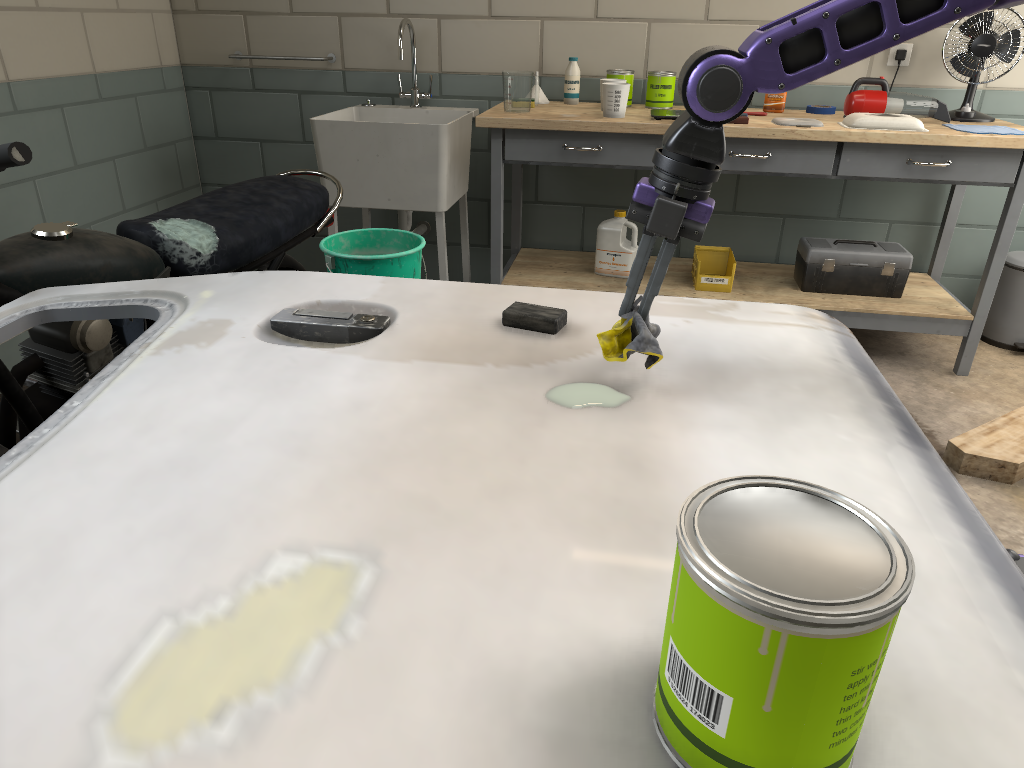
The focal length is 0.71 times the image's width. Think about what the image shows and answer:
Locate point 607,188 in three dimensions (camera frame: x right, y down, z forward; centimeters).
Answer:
(43.8, -89.6, 338.6)

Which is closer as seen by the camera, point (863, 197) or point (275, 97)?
point (863, 197)

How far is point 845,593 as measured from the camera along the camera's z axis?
34.7 cm

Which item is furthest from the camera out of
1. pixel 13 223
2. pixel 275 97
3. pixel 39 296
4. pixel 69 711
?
pixel 275 97

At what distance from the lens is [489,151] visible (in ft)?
11.166

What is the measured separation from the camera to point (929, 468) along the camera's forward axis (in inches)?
28.51

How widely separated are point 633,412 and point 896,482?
0.257m

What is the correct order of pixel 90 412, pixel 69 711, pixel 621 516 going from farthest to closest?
1. pixel 90 412
2. pixel 621 516
3. pixel 69 711

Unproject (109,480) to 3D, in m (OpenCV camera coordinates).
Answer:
(-0.360, 0.086, 0.661)

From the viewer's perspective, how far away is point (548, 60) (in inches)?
125.64

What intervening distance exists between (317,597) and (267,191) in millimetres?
1775

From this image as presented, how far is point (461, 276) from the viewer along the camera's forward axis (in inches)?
145.35

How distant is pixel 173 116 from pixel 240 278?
2749mm

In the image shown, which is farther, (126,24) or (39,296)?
(126,24)

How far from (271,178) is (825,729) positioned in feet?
7.097

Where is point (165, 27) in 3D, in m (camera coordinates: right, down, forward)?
(-1.563, -1.608, 3.333)

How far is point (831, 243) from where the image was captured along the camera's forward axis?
3.007 metres

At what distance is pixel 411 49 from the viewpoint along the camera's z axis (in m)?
3.204

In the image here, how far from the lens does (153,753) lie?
16.48 inches

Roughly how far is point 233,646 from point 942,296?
3199 millimetres

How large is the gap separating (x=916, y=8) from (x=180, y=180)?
355.0cm

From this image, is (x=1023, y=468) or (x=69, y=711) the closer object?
(x=69, y=711)

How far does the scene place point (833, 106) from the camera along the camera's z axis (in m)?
3.010
